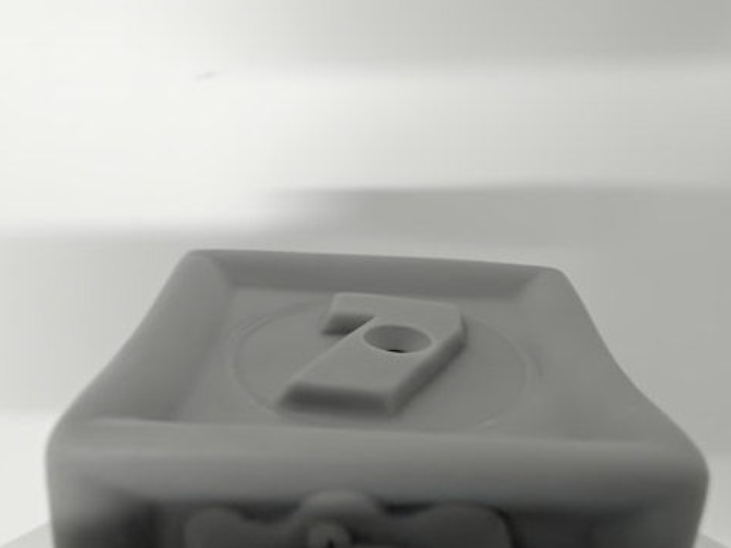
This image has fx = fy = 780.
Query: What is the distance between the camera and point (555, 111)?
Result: about 14 cm
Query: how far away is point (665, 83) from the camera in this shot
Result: about 14 cm
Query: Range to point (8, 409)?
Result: about 16 cm
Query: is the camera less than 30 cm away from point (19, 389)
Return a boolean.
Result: true
